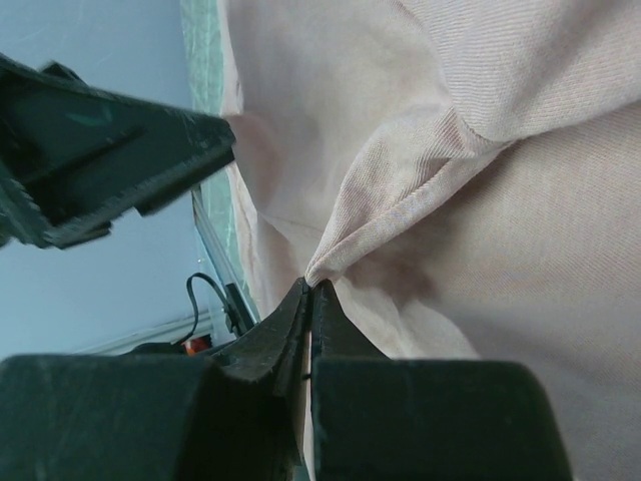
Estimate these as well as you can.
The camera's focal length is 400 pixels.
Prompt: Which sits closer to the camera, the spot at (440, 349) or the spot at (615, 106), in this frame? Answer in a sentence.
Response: Measured from the camera, the closer of the spot at (440, 349) and the spot at (615, 106) is the spot at (615, 106).

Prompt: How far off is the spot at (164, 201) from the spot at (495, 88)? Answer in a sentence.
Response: The estimated distance from the spot at (164, 201) to the spot at (495, 88) is 20.4 cm.

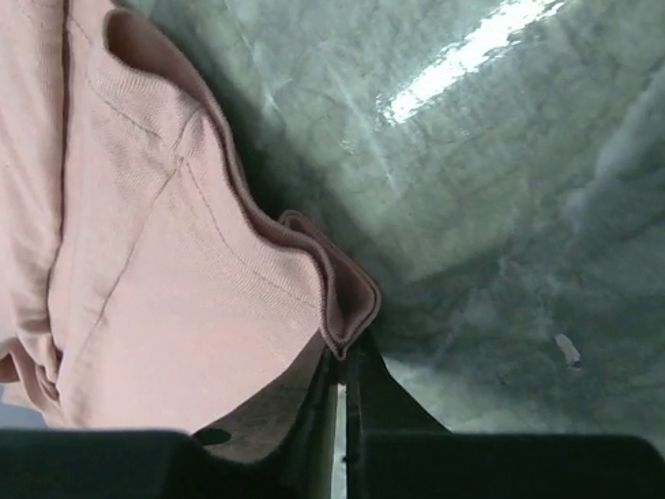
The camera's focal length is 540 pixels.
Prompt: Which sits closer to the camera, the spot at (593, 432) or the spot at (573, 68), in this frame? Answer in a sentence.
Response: Measured from the camera, the closer of the spot at (593, 432) and the spot at (573, 68) is the spot at (573, 68).

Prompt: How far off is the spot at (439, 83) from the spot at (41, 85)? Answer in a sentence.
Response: The estimated distance from the spot at (439, 83) to the spot at (41, 85) is 14.2 cm.

